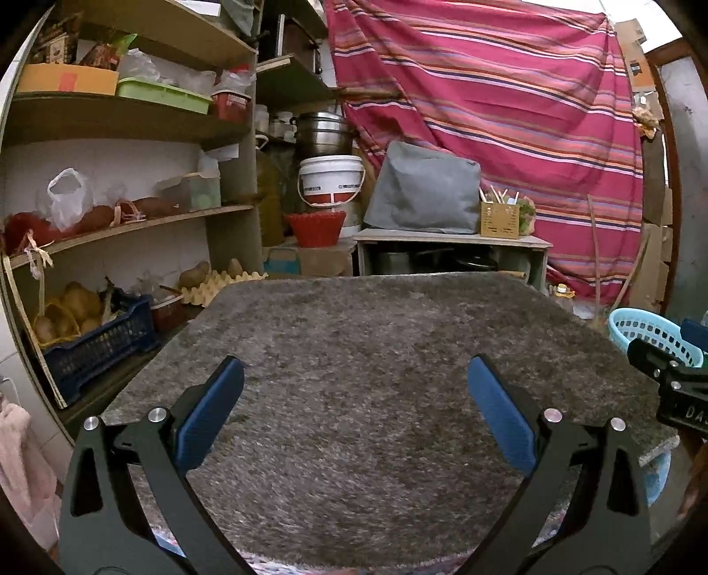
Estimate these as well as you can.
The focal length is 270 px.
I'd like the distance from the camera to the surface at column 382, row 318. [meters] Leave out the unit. 0.457
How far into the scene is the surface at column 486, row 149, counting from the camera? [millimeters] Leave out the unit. 1108
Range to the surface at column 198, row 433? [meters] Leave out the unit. 0.066
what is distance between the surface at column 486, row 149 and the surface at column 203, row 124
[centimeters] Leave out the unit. 121.8
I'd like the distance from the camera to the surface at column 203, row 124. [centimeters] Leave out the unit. 65.6
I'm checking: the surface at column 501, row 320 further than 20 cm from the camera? Yes.
